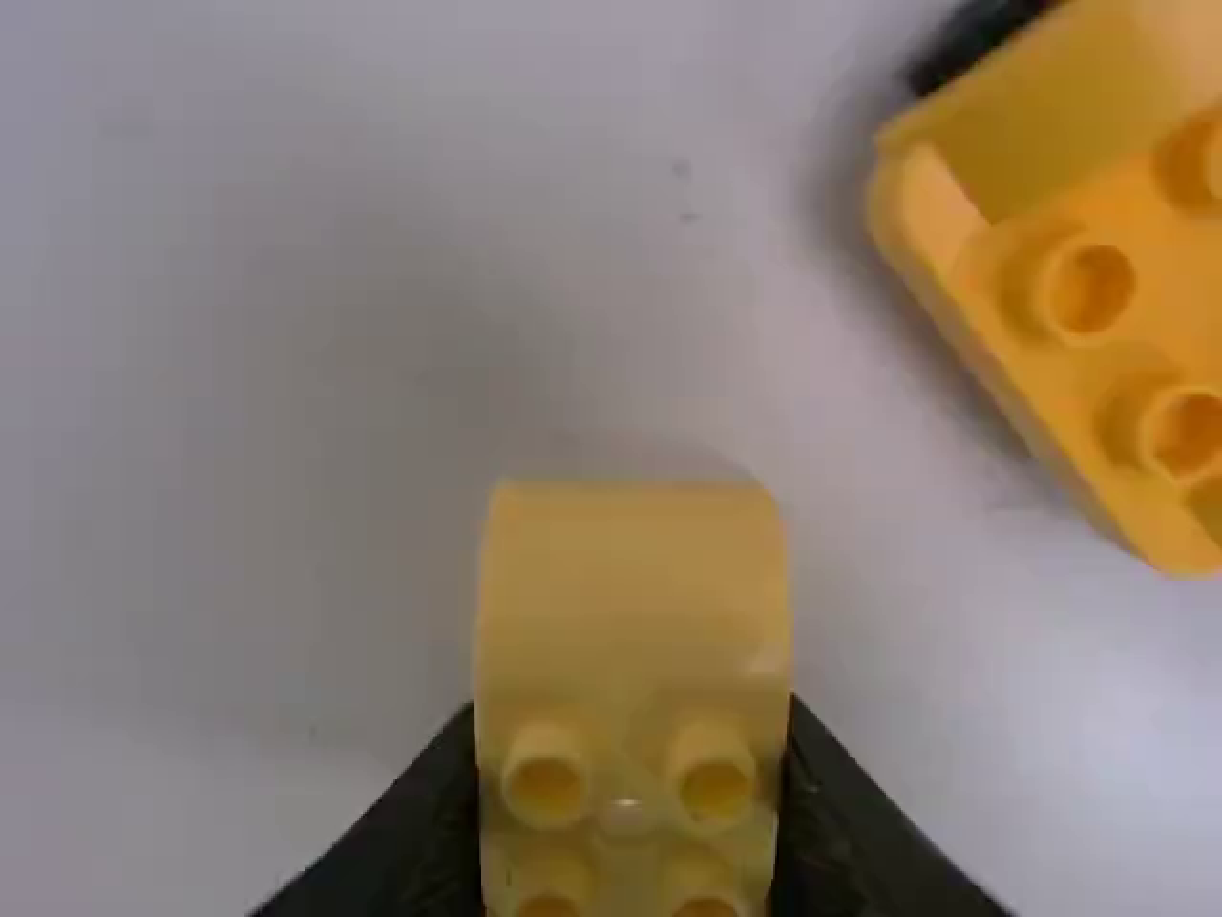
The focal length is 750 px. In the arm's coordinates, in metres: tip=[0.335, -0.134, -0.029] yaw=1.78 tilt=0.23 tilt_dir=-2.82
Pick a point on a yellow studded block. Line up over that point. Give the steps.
Yellow studded block: pixel (631, 593)
Where the gripper would land: (631, 736)
Offset right in the image ≈ 0.001 m
Offset up in the image ≈ 0.026 m
Image right, in the arm's axes = (cos(yaw), sin(yaw)) = (cos(1.78), sin(1.78)) = (-0.208, 0.978)
Image up, in the arm's axes = (-sin(yaw), cos(yaw)) = (-0.978, -0.208)
Move = offset right × image right + offset up × image up = 0.001 × (-0.208, 0.978) + 0.026 × (-0.978, -0.208) = (-0.026, -0.004) m
New position = tip + move = (0.335, -0.134) + (-0.026, -0.004) = (0.309, -0.138) m
Length of the move = √((-0.026)² + (-0.004)²) = 0.026 m
Lined up already (within 0.02 m)? 0.026 ≥ 0.02, so no
